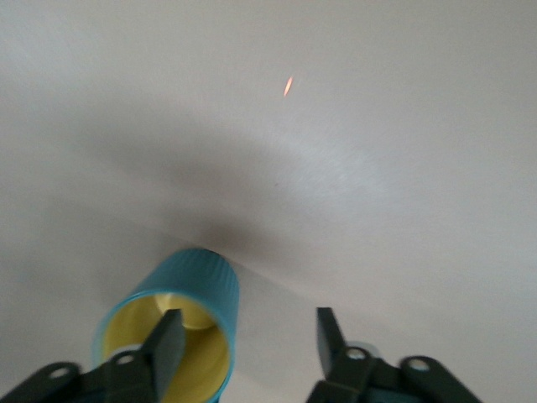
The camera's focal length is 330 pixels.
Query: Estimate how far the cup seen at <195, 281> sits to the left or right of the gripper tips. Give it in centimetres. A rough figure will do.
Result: 4 cm to the left
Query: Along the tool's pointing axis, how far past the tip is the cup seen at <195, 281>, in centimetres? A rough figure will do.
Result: Approx. 5 cm
